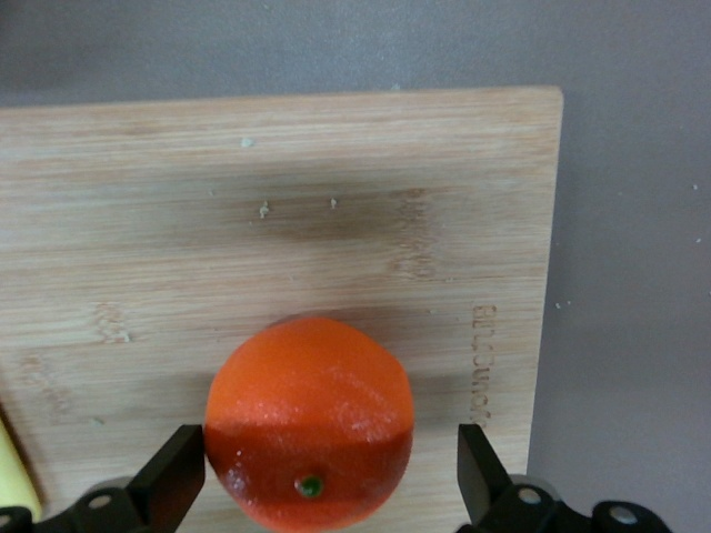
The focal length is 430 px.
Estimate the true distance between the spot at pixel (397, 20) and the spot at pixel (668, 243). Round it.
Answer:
15 cm
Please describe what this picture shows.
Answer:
The picture shows a round orange fruit on a wooden cutting board over a grey surface, with two black gripper fingers at the lower edge and part of a yellow object at the left.
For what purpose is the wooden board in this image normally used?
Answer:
Cutting and preparing food
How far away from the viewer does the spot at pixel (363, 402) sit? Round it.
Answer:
13 cm
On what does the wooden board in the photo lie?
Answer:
The wooden board lies on a plain grey surface.
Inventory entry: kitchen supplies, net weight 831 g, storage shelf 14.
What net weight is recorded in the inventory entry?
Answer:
831 g
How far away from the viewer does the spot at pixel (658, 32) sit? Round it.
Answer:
16 cm
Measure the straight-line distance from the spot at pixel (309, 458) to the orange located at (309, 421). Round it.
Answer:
1 cm
